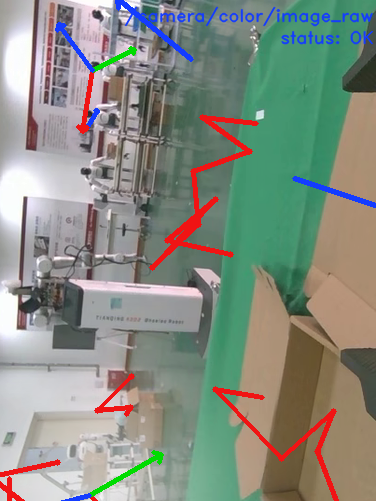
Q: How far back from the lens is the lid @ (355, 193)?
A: 0.4 meters
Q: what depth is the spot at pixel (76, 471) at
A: 5.3 meters
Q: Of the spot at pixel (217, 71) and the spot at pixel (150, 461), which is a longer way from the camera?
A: The spot at pixel (150, 461)
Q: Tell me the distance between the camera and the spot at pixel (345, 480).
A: 0.4 meters
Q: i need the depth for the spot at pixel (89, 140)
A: 6.4 meters
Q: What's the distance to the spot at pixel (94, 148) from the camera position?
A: 6.4 meters
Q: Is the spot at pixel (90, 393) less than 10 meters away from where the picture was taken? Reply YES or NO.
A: YES
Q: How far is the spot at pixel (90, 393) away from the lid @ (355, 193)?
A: 7.1 meters
